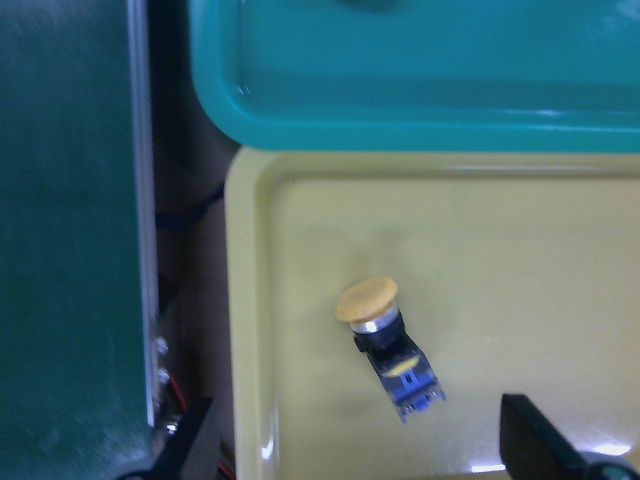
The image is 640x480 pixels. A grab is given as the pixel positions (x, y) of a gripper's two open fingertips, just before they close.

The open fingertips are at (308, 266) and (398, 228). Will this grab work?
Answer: No

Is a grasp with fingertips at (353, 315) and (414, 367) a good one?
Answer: No

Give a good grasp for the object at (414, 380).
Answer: [[347, 364], [421, 319]]

